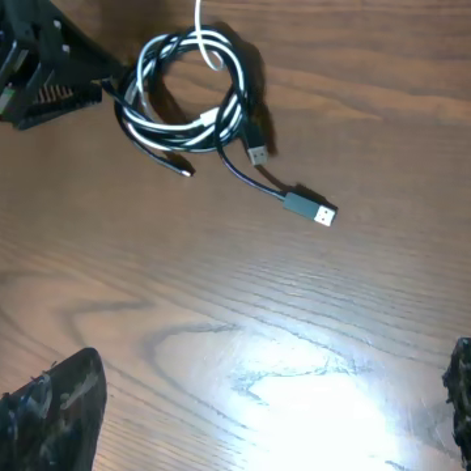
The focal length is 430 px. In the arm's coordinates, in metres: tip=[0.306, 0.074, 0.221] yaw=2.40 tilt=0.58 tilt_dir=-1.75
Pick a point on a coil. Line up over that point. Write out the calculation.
Coil: pixel (189, 92)
Where the gripper would land: (371, 298)
Offset right in the image ≈ -0.151 m
Offset up in the image ≈ 0.171 m
Image right, in the arm's axes = (cos(yaw), sin(yaw)) = (cos(2.40), sin(2.40)) = (-0.737, 0.675)
Image up, in the arm's axes = (-sin(yaw), cos(yaw)) = (-0.675, -0.737)
Move = offset right × image right + offset up × image up = -0.151 × (-0.737, 0.675) + 0.171 × (-0.675, -0.737) = (-0.004, -0.228) m
New position = tip + move = (0.306, 0.074) + (-0.004, -0.228) = (0.302, -0.154) m
Length of the move = √((-0.004)² + (-0.228)²) = 0.228 m
Already lined up (within 0.02 m)? 0.228 ≥ 0.02, so no
